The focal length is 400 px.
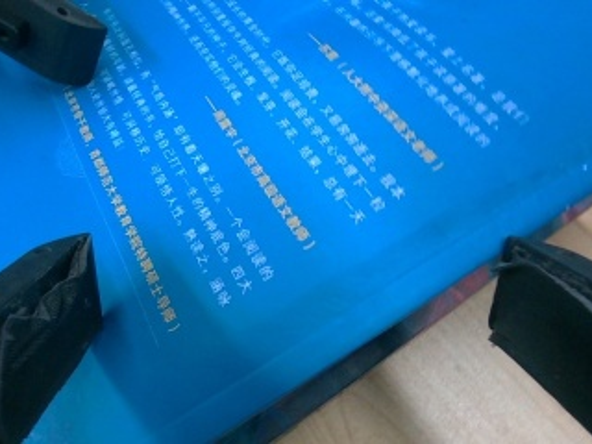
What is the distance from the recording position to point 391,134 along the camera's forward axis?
0.11 metres

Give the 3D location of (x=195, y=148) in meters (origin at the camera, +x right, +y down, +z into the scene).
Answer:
(-0.030, -0.022, 0.116)

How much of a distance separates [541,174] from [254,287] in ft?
0.25

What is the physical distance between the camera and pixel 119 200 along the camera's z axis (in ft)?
0.36

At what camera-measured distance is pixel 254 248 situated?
10.1cm

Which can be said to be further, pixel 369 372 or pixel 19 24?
pixel 369 372

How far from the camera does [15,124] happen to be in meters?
0.13

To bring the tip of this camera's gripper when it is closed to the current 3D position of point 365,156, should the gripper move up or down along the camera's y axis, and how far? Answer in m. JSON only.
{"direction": "up", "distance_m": 0.024}

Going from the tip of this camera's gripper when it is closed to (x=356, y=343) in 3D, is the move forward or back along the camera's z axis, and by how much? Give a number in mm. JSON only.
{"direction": "back", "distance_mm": 24}

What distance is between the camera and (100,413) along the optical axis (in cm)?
7.8

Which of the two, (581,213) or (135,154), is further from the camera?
(581,213)

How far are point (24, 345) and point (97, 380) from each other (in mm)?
25

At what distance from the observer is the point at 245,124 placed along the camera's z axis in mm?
118

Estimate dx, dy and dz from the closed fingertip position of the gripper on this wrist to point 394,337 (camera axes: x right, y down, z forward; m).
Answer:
(0.039, 0.037, 0.041)

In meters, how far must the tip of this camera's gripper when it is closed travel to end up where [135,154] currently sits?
0.05

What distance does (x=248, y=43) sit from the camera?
13.2cm

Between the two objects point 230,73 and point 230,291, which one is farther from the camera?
point 230,73

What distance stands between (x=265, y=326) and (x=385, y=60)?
86 millimetres

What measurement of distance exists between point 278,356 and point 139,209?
0.06 metres

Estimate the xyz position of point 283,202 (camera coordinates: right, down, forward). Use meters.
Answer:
(-0.003, -0.005, 0.106)

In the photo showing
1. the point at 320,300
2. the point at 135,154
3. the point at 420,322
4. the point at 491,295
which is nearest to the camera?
the point at 320,300

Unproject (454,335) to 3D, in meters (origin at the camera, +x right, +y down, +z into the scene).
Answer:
(0.067, 0.049, 0.179)

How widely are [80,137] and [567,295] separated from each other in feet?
0.43

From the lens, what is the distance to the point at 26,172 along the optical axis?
11.0 centimetres

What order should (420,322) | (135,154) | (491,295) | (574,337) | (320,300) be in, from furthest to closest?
1. (491,295)
2. (420,322)
3. (135,154)
4. (320,300)
5. (574,337)

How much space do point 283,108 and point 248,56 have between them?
0.03m

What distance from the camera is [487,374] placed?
0.562ft
